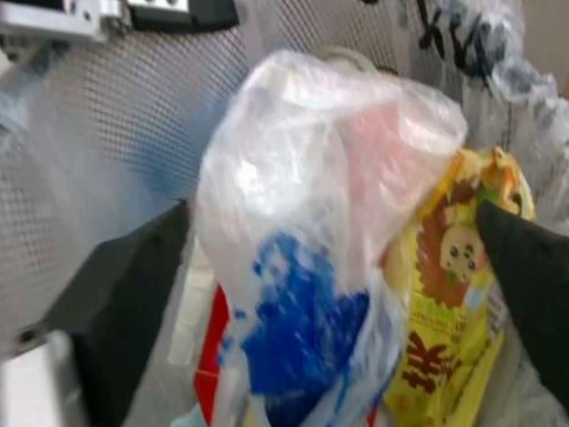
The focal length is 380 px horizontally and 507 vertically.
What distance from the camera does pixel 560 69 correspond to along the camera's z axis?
0.999m

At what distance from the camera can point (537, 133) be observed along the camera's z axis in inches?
5.92

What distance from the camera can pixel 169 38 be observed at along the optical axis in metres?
0.183

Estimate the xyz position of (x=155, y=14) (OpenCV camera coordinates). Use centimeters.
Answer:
(-5.6, -6.5, 16.8)

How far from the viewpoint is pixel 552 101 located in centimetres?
14.7

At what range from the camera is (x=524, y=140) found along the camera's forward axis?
0.515 ft

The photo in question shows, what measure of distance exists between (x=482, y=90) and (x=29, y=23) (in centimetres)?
18.8

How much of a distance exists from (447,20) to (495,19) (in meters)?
0.022

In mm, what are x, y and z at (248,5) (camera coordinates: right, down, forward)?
(-18, -77, 189)

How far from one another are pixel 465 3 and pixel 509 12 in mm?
19

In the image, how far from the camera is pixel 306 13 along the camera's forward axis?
0.193m

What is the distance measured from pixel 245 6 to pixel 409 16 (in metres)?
0.082

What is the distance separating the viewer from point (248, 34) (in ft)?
0.640

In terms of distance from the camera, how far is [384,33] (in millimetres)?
191
